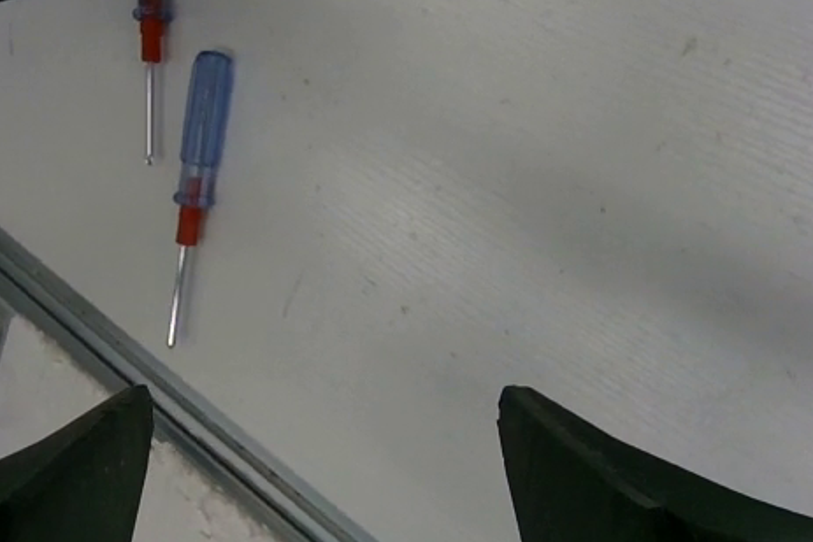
Q1. right shift needed to reach the blue-and-red screwdriver seen at [211, 74]? Write 1 for yes and 0 for no.
A1. 0

Q2. Along the gripper's pointing direction, would the blue-and-red screwdriver seen at [211, 74] lie beyond a 60 cm advance? Write 1 for yes and 0 for no.
A2. 0

